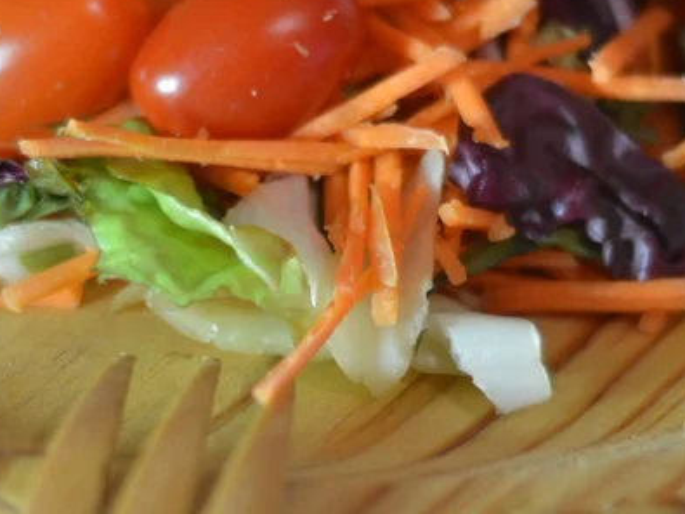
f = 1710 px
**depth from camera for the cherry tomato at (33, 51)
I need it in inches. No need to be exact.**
9 in

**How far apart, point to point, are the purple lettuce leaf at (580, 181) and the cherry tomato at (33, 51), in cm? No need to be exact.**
7 cm

